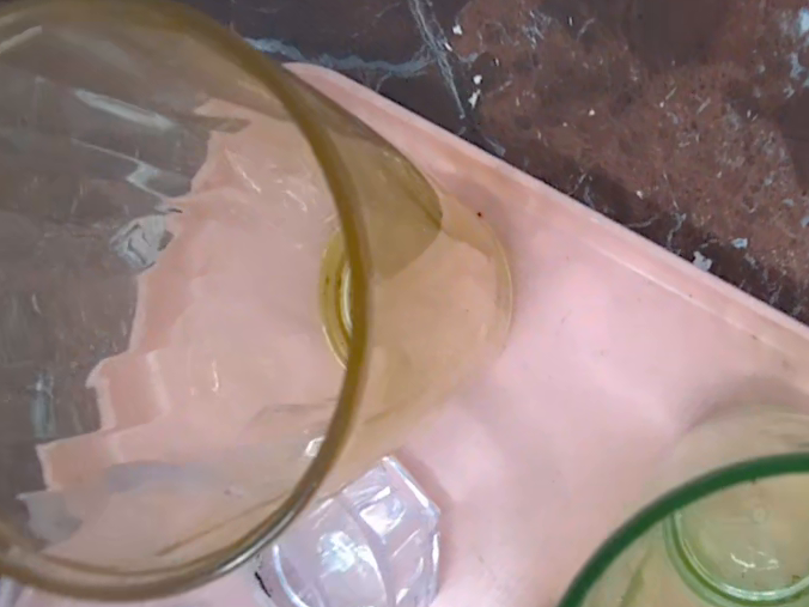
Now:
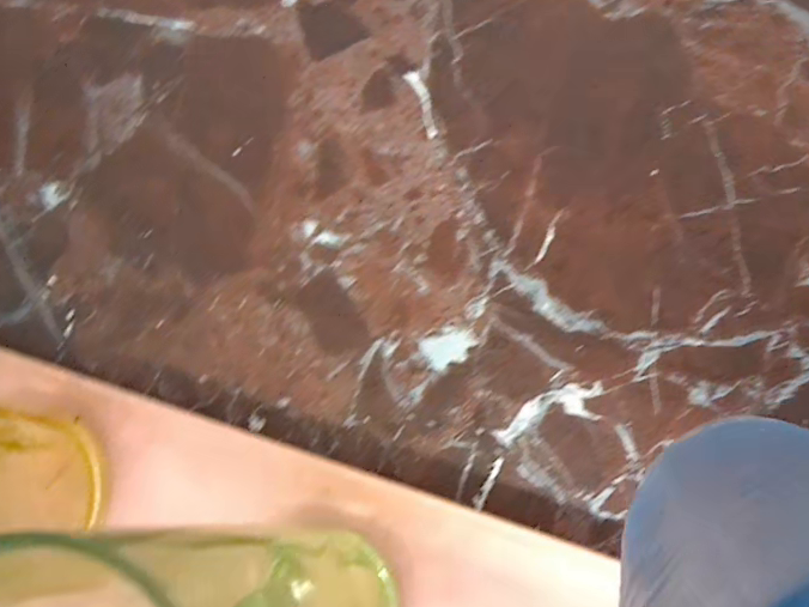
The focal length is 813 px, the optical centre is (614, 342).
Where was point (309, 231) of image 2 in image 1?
[805, 25]
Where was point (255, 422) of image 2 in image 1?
[701, 259]
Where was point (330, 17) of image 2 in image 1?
out of view
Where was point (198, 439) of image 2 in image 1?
[636, 271]
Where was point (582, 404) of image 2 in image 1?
out of view
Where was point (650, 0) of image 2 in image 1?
out of view
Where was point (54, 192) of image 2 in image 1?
out of view
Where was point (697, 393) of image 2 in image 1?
out of view
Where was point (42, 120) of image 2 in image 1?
out of view
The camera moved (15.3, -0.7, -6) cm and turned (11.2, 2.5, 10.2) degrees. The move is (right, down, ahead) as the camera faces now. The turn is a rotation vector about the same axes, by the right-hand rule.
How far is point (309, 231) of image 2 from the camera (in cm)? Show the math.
In image 1: (805, 25)
Lens distortion: small, but non-square pixels can throw off triangulation
Depth by eye: about 31.7 cm
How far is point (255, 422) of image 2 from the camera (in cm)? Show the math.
In image 1: (701, 259)
Lens distortion: small
Without the rotation = (701, 259) rotated by (-11.2, -2.5, -10.2) degrees = (663, 407)
Shift in x = 663 - 255 = 408 px
Pixels from centre = 663 - 614 = 49 px
Depth = (focal length * move right - pixels from centre * move ahead) / shift = (813 * 15.3 - 49 * (-6)) / 408 = (12438.9 - (-294)) / 408 = 12732.9 / 408 = 31.2 cm
